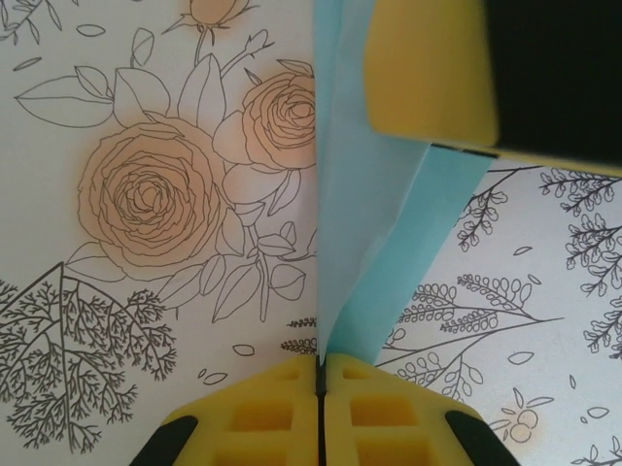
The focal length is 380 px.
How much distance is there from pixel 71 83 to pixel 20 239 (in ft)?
0.141

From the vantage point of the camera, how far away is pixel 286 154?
0.324 feet

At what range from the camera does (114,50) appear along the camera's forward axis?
100 mm

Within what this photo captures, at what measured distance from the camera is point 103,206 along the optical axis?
98 millimetres

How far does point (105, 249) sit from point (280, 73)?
0.065m

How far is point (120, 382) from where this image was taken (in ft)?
0.315

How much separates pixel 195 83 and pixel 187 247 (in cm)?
4.3

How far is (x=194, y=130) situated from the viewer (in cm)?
9.9

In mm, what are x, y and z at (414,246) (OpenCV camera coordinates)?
(26, 3, 97)

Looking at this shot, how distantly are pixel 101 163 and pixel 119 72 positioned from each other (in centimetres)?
2.5

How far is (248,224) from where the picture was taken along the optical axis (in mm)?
98

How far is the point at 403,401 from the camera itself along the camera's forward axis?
0.068 meters

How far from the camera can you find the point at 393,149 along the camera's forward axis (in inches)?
3.70

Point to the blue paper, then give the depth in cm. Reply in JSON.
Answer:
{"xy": [360, 244], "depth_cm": 9.6}

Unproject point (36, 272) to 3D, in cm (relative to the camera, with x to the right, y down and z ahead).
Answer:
(-7.2, 1.0, 9.7)
